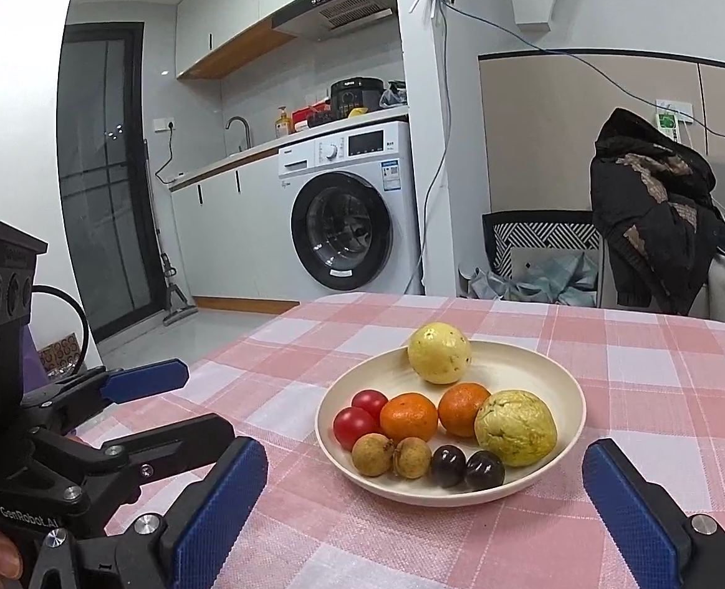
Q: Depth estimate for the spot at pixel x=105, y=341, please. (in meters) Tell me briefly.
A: Maybe 1.94 m.
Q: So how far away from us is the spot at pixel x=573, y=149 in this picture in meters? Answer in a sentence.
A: It's roughly 1.38 m from the lens.
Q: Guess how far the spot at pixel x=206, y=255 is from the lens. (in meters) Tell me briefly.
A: Around 2.19 m.
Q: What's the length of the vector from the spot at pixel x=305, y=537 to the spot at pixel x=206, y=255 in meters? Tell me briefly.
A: Roughly 2.23 m in a straight line.
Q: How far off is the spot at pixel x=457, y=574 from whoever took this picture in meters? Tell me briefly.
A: 0.15 m, roughly.
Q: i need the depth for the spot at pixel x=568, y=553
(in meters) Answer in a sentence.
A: I'd say 0.14 m.
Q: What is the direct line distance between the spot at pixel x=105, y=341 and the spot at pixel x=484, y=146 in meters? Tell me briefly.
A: Around 2.32 m.
